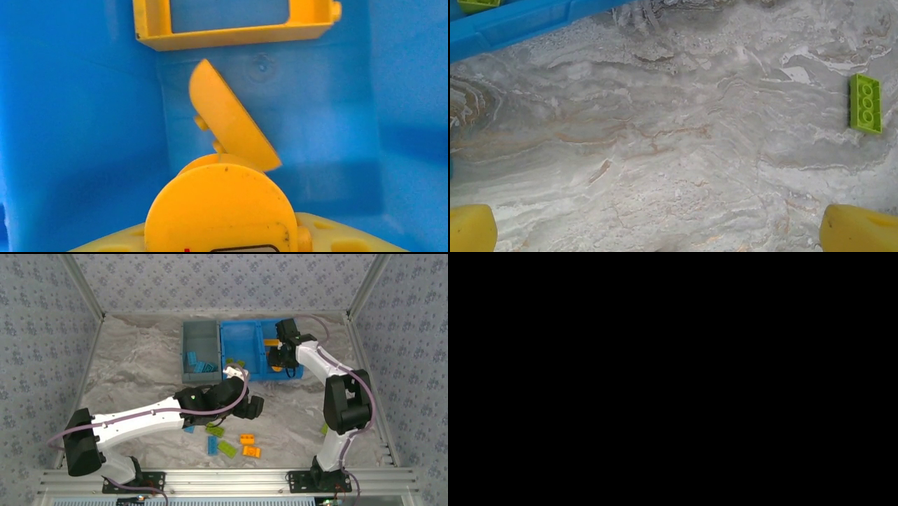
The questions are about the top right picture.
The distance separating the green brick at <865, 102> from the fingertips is 36.4 centimeters.
